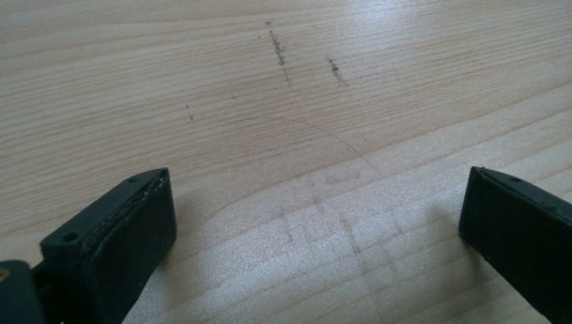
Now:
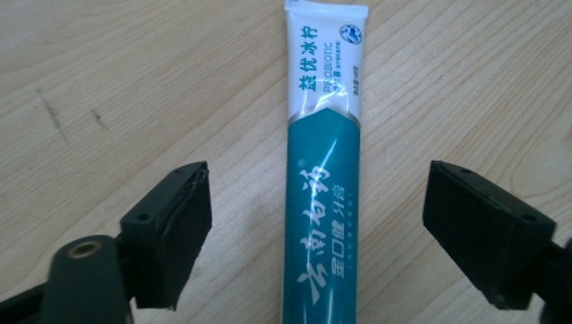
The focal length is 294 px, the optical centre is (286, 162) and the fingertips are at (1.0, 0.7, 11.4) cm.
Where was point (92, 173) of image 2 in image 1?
[316, 128]
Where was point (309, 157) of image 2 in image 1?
out of view
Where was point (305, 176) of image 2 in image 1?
out of view
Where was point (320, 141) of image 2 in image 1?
out of view
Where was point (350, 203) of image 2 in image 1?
out of view
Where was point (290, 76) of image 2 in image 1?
out of view
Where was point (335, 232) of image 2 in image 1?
out of view
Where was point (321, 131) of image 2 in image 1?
out of view
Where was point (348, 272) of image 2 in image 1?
out of view
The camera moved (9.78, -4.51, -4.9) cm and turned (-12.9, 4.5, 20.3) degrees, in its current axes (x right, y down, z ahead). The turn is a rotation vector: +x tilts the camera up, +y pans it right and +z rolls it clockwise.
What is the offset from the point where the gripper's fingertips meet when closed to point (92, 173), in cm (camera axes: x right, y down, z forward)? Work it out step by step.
Same point in image 1: (316, 128)
Lens distortion: small
Corrected for the turn = (316, 128) rotated by (12.9, -4.5, -20.3) degrees = (268, 55)
Disparity in x = 268 - 92 = 176 px
Pixels from centre = 268 - 286 = -18 px
Depth = (focal length × move right - pixels from centre × move ahead) / disparity = (294 × 9.78 - (-18) × (-4.9)) / 176 = (2875.32 - 88.2) / 176 = 2787.12 / 176 = 15.8 cm
Right of the camera = (x - centre x) × depth / focal length = (92 - 286) × 15.8 / 294 = -10.4 cm
Down from the camera = (y - centre y) × depth / focal length = (173 - 162) × 15.8 / 294 = 0.6 cm
From the fingertips = (right, down, depth) - fingertips = (-10.4, 0.6, 15.8) - (1.0, 0.7, 11.4) = (-11.4, -0.1, 4.4) cm
Between the fingers? no
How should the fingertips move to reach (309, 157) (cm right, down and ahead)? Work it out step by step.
Same point in image 1: out of view, so can't triangulate
Depth by eye ≈ 12.9 cm
Right of the camera = (x - centre x) × depth / focal length = (309 - 286) × 12.9 / 294 = 1.0 cm
Down from the camera = (y - centre y) × depth / focal length = (157 - 162) × 12.9 / 294 = -0.2 cm
From the fingertips = (right, down, depth) - fingertips = (1.0, -0.2, 12.9) - (1.0, 0.7, 11.4) = (0.0, -0.9, 1.5) cm
Between the fingers? no
